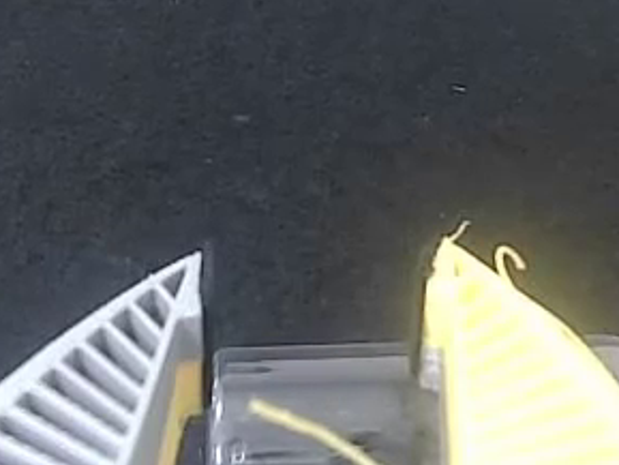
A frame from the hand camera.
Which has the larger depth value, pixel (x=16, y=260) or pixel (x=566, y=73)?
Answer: Pixel (x=566, y=73) is more distant.
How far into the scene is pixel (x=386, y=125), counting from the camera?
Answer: About 29 centimetres.
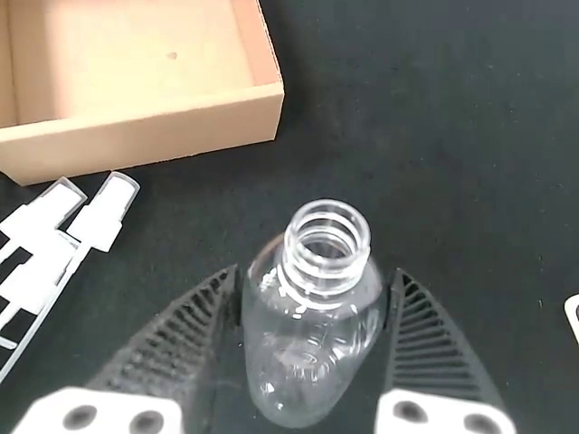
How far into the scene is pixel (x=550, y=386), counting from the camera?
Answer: About 23 centimetres.
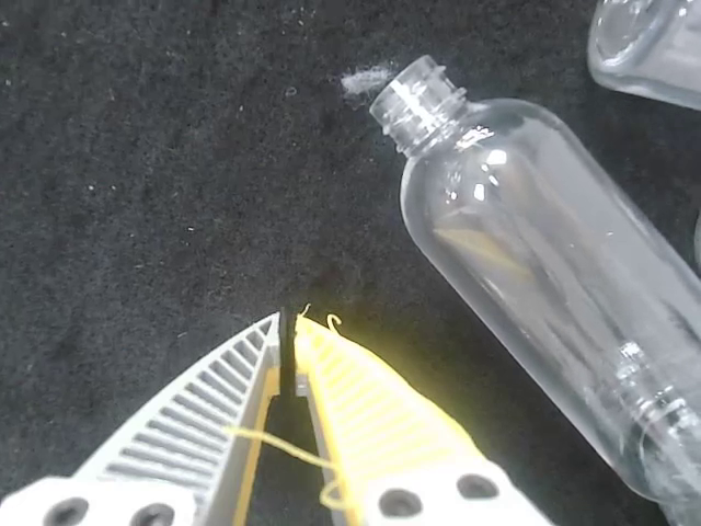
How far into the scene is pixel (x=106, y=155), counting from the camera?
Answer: About 15 centimetres.
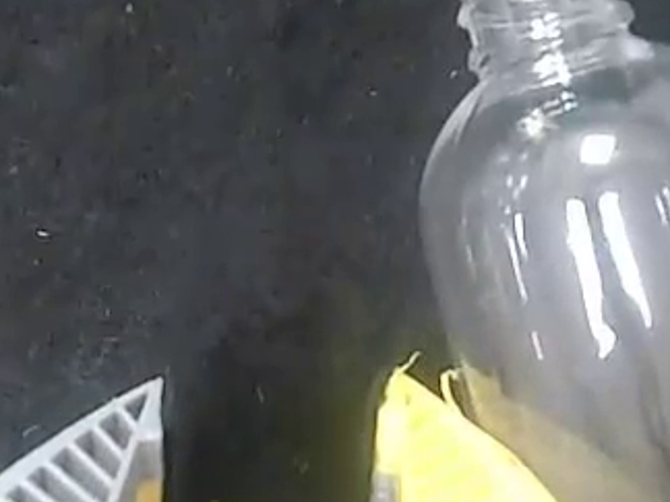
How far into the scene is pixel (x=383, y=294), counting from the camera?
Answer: About 15 centimetres.
